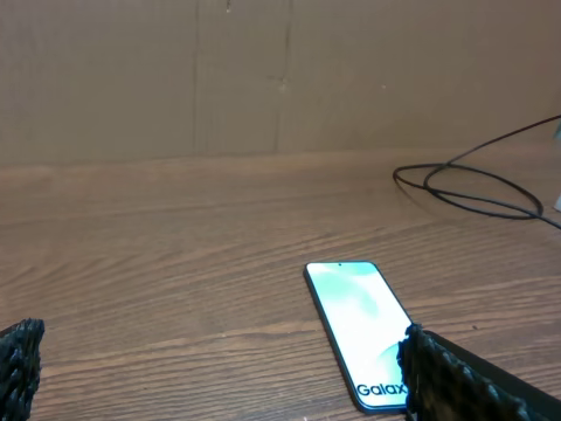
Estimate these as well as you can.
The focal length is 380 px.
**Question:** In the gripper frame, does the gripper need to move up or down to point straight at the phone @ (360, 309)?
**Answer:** Down

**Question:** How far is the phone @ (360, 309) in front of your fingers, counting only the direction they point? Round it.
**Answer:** Roughly 19 cm

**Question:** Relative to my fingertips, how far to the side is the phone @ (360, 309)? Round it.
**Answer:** 12 cm right

